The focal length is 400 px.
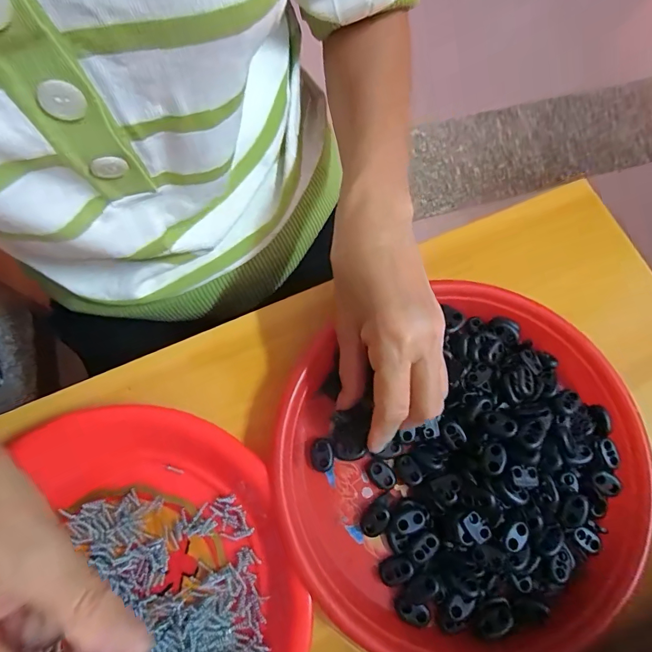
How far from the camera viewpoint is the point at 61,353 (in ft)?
1.359

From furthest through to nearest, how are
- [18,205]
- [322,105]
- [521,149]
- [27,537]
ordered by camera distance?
[521,149] > [322,105] > [18,205] > [27,537]

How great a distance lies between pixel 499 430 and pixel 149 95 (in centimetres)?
26.3

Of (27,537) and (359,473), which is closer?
(27,537)

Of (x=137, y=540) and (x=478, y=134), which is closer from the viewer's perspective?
(x=137, y=540)

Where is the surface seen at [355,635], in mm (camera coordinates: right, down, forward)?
(17, 176, 216)

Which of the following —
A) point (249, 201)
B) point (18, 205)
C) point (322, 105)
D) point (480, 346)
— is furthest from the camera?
point (322, 105)

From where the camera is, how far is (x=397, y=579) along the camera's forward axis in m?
0.240

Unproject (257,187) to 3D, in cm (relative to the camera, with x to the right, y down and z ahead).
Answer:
(-5.1, -10.3, 31.0)

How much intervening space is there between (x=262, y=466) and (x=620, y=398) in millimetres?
241

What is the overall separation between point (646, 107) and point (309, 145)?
1230 mm

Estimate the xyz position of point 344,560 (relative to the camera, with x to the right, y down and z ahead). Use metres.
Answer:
(0.012, 0.151, 0.247)

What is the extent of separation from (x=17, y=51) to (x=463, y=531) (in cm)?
31.7

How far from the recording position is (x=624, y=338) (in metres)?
0.351

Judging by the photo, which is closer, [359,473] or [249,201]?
[359,473]

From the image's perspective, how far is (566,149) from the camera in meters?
1.012

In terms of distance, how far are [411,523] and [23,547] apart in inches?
7.74

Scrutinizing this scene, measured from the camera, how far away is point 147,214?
26.3cm

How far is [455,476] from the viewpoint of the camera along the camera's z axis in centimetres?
24.9

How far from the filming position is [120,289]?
0.316 metres

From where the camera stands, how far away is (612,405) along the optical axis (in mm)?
263

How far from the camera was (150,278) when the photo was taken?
31.4 cm

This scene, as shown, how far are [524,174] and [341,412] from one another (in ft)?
3.058
